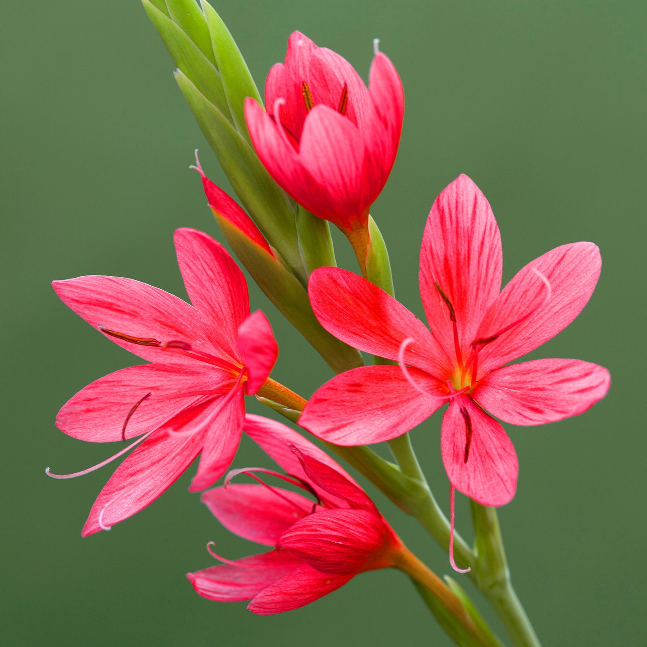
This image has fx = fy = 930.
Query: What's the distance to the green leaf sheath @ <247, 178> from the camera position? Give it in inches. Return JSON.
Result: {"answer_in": 6.3}
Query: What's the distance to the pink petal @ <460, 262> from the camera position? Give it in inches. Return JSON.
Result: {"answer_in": 5.9}
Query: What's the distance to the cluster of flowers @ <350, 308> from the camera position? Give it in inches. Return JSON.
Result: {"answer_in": 5.7}
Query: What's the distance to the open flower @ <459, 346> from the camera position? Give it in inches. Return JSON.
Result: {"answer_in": 6.0}
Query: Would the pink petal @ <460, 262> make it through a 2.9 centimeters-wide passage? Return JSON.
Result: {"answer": true}
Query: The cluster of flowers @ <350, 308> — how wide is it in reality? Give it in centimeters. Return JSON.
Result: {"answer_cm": 8.4}
